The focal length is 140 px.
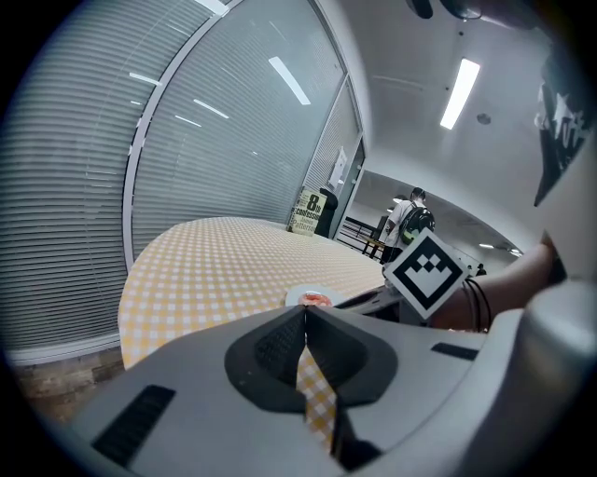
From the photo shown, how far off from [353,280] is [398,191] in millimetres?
3385

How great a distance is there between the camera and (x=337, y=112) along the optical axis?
1113 mm

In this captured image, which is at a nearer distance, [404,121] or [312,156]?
[312,156]

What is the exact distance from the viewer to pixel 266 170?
2.651ft

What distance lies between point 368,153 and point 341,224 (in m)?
1.717

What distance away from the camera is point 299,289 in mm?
275

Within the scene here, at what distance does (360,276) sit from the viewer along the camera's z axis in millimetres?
485

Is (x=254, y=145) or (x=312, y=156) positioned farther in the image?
(x=312, y=156)

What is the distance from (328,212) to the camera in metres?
1.488

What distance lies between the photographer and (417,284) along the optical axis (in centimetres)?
10.8

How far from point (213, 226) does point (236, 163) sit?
38.5cm

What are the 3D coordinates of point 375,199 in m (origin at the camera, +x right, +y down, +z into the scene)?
(1.784, -0.890, 3.092)

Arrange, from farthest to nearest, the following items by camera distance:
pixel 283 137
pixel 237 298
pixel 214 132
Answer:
pixel 283 137, pixel 214 132, pixel 237 298

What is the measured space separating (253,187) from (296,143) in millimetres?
470

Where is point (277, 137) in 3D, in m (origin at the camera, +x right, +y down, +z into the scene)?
(-0.144, -0.612, 0.752)

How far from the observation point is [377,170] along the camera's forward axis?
268.2cm

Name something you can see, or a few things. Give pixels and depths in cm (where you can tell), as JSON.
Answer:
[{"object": "backpack", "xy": [408, 216]}, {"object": "plate", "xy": [293, 297], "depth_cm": 24.3}]

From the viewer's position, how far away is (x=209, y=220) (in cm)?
48.7
